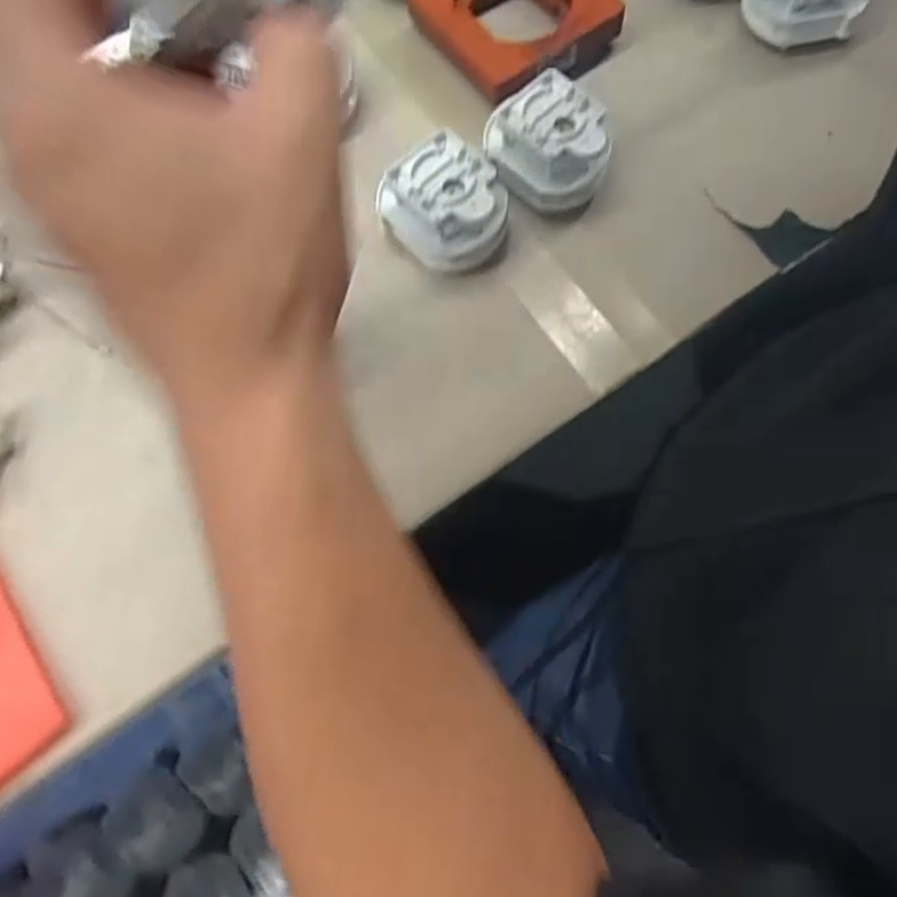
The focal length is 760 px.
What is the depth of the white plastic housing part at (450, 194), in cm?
40.9
